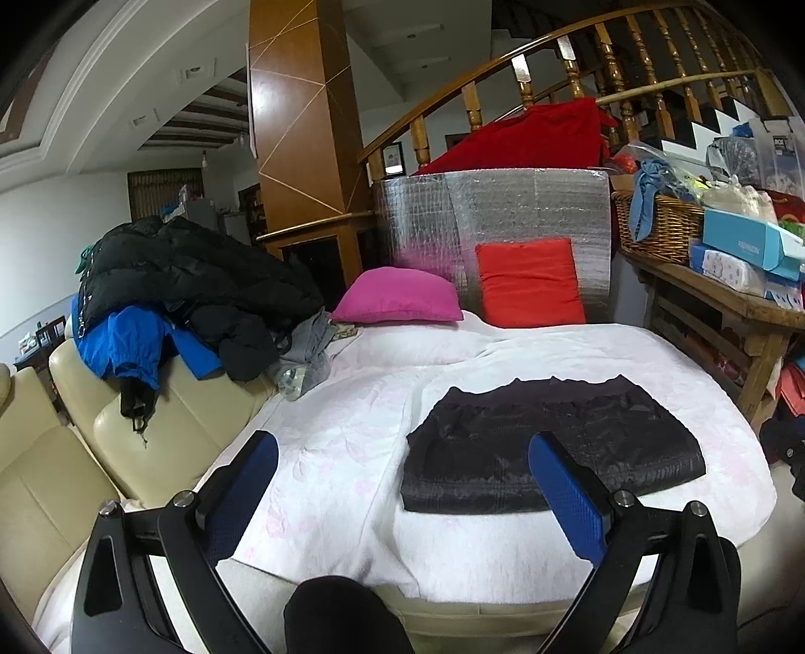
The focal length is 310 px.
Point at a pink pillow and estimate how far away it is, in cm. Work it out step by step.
Position in the image: (384, 294)
Endpoints: (344, 295), (456, 294)
Size in pixels = sqrt((456 - 344)^2 + (295 - 294)^2) = 112 px
Actual size ≈ 35.6 cm
Distance from the camera = focal length * actual size / size in pixels = 310 * 35.6 / 112 = 98.5 cm
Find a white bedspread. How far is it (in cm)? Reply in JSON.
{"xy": [331, 514], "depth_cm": 44.1}
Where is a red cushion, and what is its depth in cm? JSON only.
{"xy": [529, 284], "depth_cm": 107.3}
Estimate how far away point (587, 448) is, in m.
0.380
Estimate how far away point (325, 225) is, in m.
1.091
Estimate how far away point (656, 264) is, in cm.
75.2
